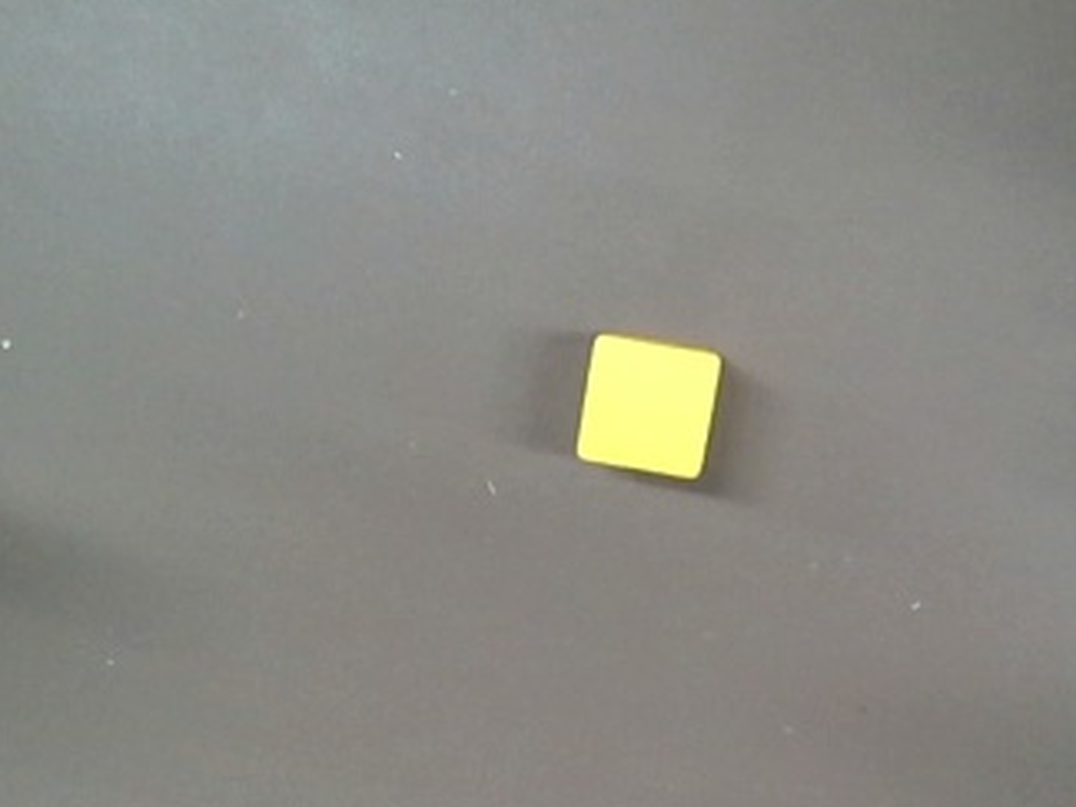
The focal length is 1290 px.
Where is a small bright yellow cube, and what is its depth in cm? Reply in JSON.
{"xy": [649, 393], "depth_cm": 50.4}
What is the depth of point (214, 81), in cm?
53.3
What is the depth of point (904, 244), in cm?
53.5
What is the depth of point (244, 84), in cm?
53.3
